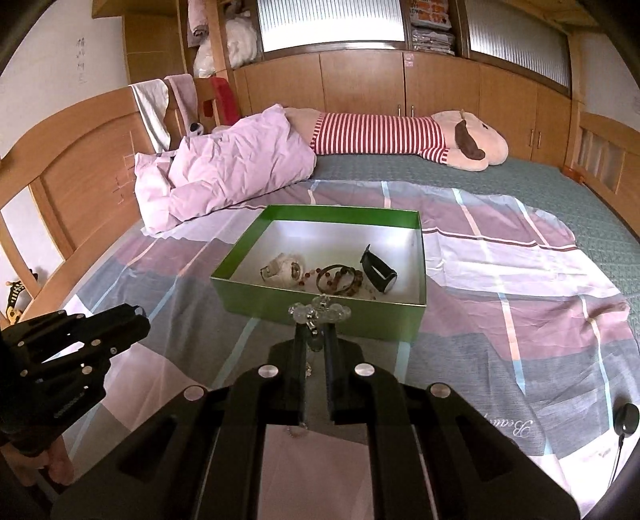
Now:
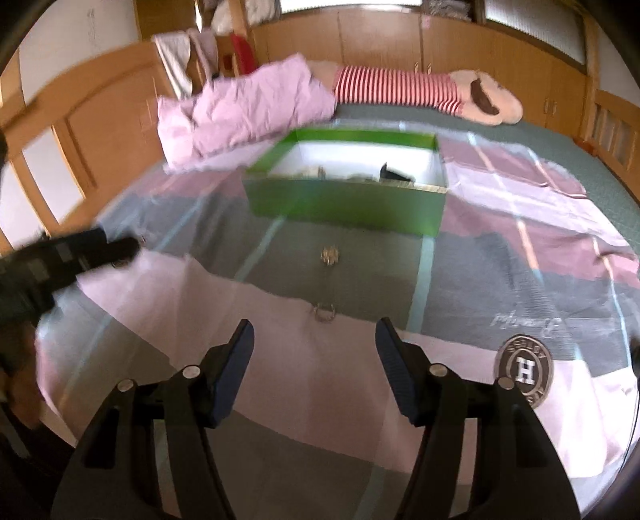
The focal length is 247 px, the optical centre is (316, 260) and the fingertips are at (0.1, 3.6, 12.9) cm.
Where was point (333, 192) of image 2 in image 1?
[306, 303]
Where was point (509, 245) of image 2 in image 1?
[489, 347]
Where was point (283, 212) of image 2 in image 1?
[256, 312]
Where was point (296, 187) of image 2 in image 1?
[267, 292]
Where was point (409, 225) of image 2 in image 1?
[384, 333]
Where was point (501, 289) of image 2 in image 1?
[476, 392]
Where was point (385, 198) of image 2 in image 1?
[360, 311]
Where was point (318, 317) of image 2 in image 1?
[292, 432]
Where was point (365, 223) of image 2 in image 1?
[339, 329]
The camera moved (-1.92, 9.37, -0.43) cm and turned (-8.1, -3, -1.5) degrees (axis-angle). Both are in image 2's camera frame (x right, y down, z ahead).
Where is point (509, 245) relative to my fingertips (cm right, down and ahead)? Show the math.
Match in image 1: (489, 347)
Lens distortion: too large to triangulate
Depth ≈ 23.2 cm
Right of the camera ≈ 23.5 cm
Down from the camera ≈ -1.8 cm
Offset = (right, down, depth) - fingertips = (23.5, -1.8, 23.2) - (0.1, 3.6, 12.9) = (23.4, -5.4, 10.3) cm
Between the fingers? no
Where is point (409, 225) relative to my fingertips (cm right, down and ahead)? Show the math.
Match in image 1: (384, 333)
Lens distortion: too large to triangulate
Depth ≈ 28.9 cm
Right of the camera ≈ 11.5 cm
Down from the camera ≈ -4.3 cm
Offset = (right, down, depth) - fingertips = (11.5, -4.3, 28.9) - (0.1, 3.6, 12.9) = (11.4, -7.9, 16.0) cm
Between the fingers? no
